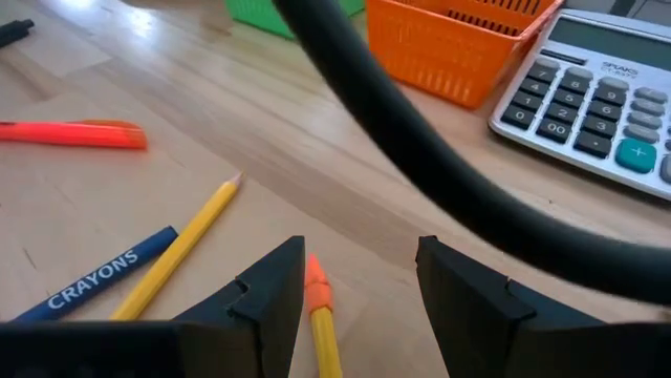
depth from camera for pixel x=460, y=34 206 mm
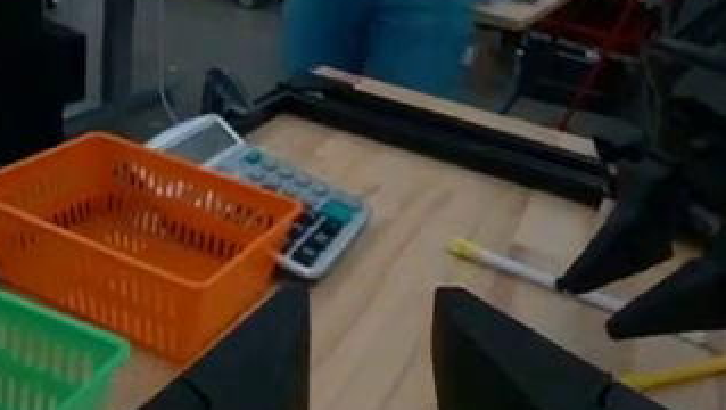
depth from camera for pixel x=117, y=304 357 mm
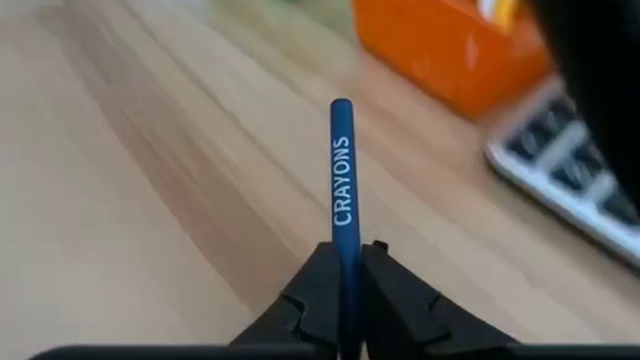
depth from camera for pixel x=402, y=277 84 mm
